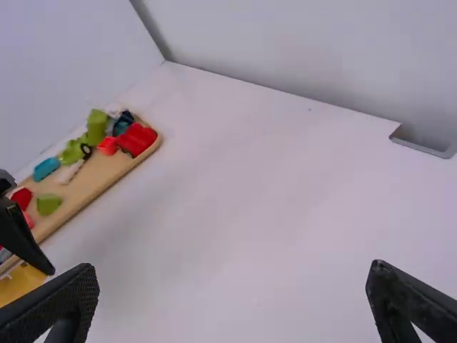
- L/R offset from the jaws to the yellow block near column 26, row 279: 17 cm left
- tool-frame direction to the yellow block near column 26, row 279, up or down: down
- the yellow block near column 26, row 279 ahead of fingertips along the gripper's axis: 10 cm
